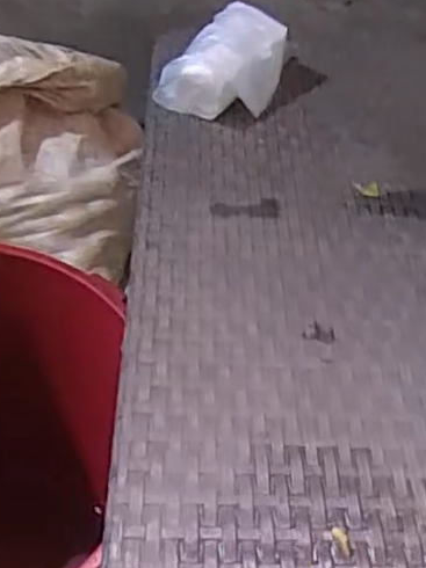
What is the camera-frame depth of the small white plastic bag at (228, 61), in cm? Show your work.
Edge pixels: (160, 72), (282, 72)
True span parallel to the image plane ≈ 11.6 cm
Span in pixels = 282 − 160 = 122 px
Focal length ≈ 750 px
Depth = focal length × true span / span in pixels = 750 × 11.6 / 122 = 71.3 cm
